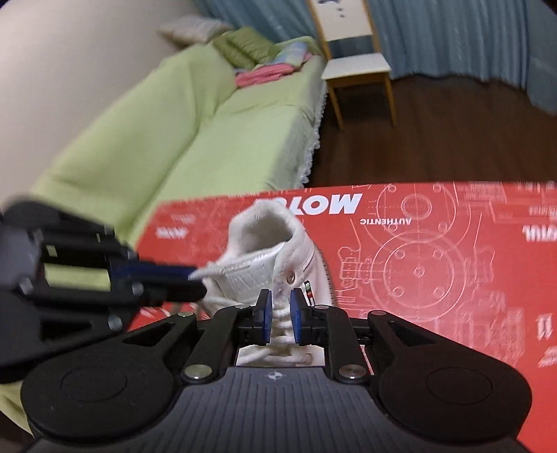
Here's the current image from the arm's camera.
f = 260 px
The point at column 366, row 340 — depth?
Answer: Estimated at 0.080 m.
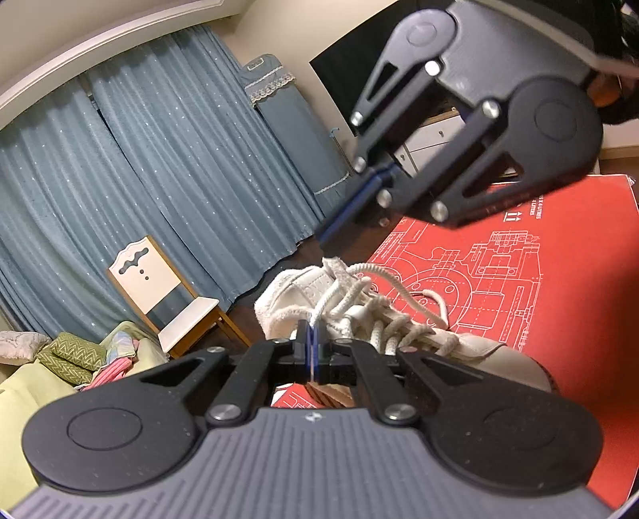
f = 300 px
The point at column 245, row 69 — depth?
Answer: Estimated at 2.150 m.
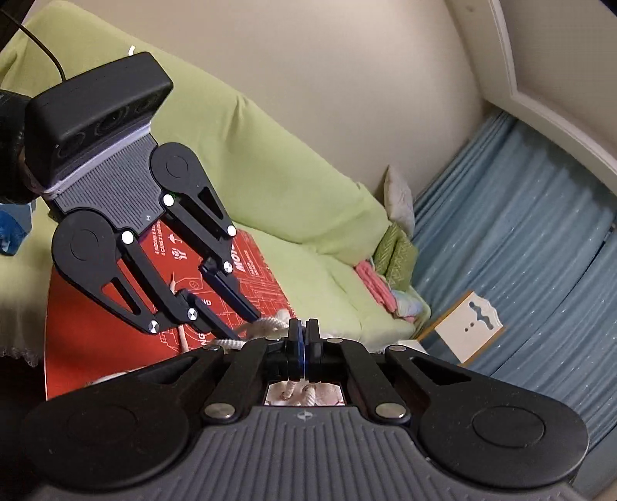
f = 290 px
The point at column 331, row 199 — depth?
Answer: Estimated at 1.486 m.
